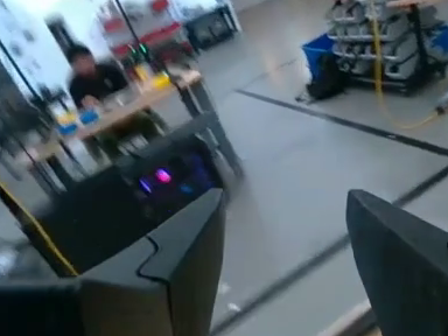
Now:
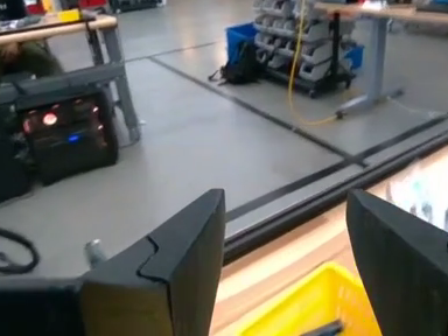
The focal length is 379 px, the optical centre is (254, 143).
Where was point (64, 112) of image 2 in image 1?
[173, 167]
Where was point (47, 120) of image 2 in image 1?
[161, 177]
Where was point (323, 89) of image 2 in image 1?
[417, 84]
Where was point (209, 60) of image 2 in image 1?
[293, 78]
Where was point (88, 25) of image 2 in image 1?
[178, 85]
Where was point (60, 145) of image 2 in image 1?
[176, 196]
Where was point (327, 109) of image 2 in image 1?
[425, 105]
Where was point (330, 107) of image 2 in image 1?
[429, 103]
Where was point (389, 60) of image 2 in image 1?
out of view
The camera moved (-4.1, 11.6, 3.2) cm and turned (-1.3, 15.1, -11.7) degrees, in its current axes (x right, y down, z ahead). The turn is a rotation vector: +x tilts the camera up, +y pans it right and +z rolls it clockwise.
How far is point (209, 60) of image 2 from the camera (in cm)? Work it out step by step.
In image 1: (293, 78)
Lens distortion: small
Corrected for the turn = (293, 78) rotated by (1.3, -15.1, 11.7) degrees = (207, 68)
Disparity in y = 68 - 60 = 8 px, too small to triangulate
Estimated depth ~ 454.2 cm
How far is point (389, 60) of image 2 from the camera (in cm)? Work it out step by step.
In image 1: out of view, so can't triangulate
Estimated depth ~ 416.5 cm
